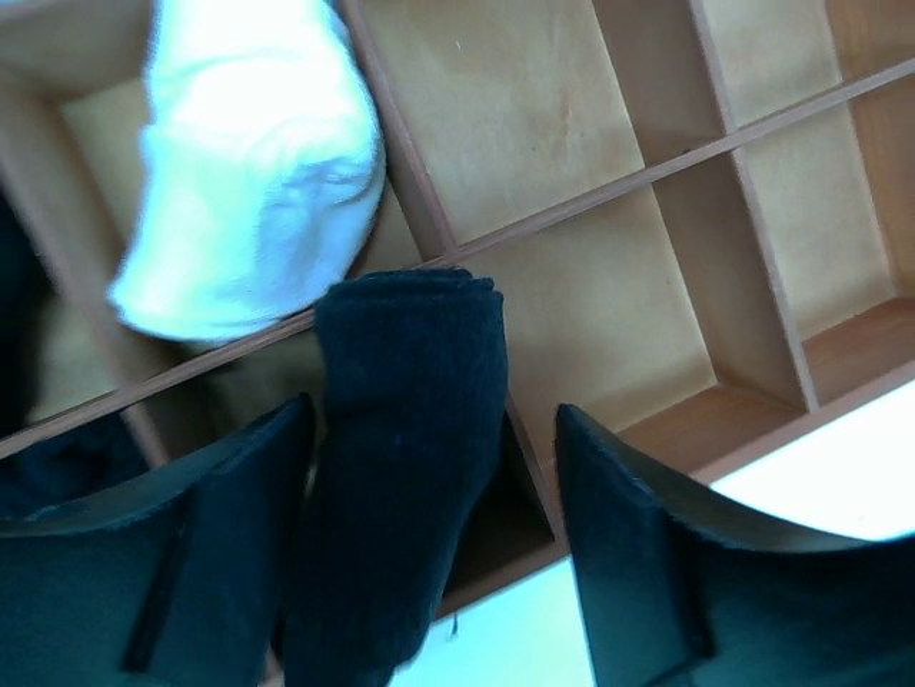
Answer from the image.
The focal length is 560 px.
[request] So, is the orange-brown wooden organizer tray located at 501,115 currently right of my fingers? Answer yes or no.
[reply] yes
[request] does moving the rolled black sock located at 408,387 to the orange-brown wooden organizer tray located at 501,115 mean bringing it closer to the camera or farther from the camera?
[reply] farther
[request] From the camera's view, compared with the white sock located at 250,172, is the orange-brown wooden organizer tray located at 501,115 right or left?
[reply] right
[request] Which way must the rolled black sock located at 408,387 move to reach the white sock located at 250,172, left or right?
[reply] left
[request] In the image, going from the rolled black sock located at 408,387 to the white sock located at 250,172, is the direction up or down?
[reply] up
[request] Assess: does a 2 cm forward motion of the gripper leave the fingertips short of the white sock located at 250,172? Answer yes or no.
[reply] yes
